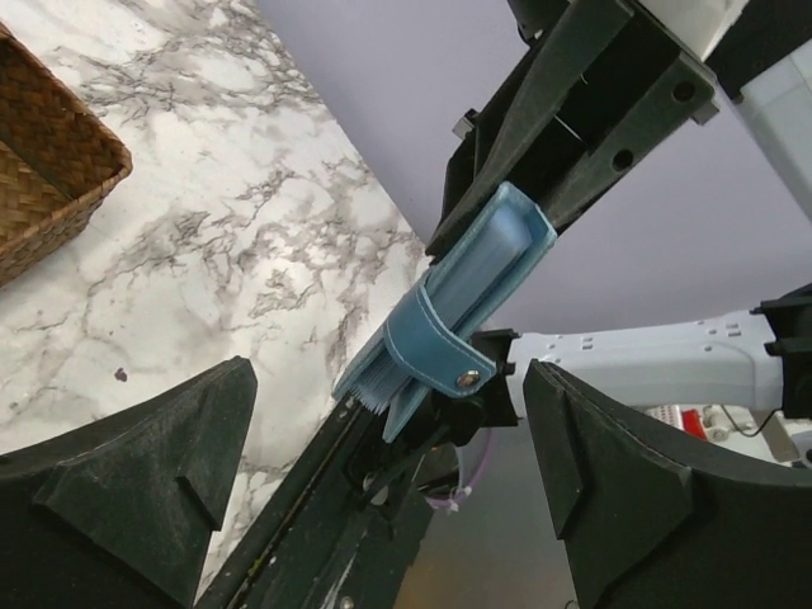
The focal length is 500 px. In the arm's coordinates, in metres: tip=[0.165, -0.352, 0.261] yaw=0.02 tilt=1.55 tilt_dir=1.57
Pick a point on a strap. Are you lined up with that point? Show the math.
Strap: at (438, 349)
Where the gripper would land, going straight down: (70, 524)
Offset right in the image ≈ 0.020 m
Offset up in the image ≈ 0.018 m
Image right, in the arm's axes = (cos(yaw), sin(yaw)) = (cos(0.02), sin(0.02)) = (1.000, 0.020)
Image up, in the arm's axes = (-sin(yaw), cos(yaw)) = (-0.020, 1.000)
Move = offset right × image right + offset up × image up = 0.020 × (1.000, 0.020) + 0.018 × (-0.020, 1.000) = (0.020, 0.018) m
Goal = tip + move = (0.165, -0.352) + (0.020, 0.018) = (0.185, -0.334) m
Length of the move = √(0.020² + 0.018²) = 0.027 m
Lined up (within 0.02 m)? 0.027 ≥ 0.02, so no
